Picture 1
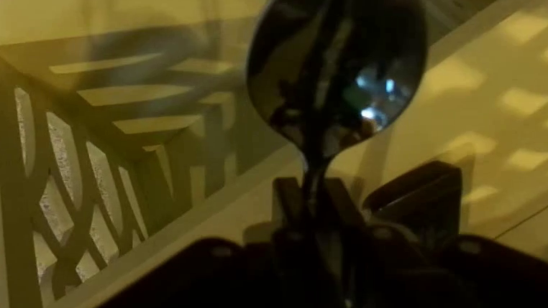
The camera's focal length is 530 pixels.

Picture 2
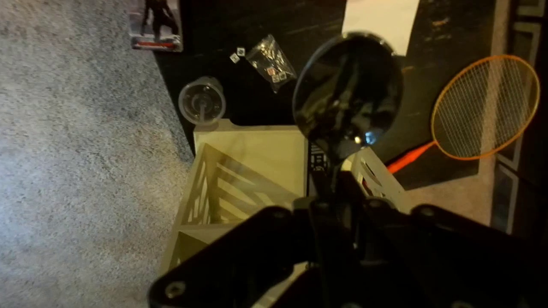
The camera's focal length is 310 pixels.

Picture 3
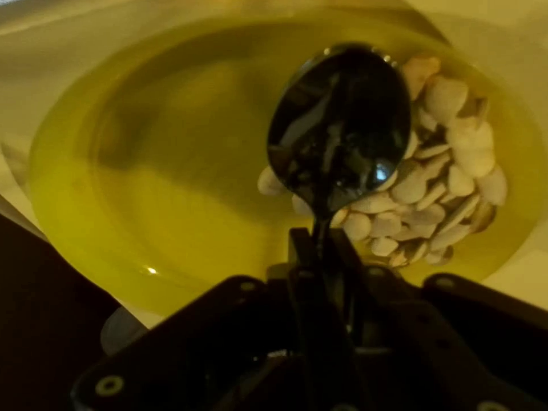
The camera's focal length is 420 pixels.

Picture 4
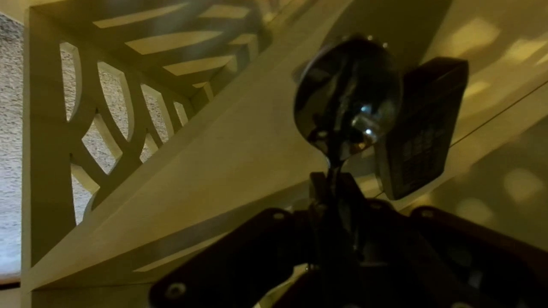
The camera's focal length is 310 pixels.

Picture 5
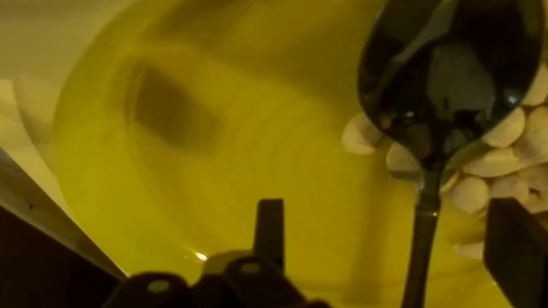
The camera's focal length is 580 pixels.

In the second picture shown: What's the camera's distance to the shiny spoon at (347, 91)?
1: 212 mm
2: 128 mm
2
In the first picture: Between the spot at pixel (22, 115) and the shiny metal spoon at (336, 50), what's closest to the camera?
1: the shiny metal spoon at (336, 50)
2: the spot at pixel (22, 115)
1
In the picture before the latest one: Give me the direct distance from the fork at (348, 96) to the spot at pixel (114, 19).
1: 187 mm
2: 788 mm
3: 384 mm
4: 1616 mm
3
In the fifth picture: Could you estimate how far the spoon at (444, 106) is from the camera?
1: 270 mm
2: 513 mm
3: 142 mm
3
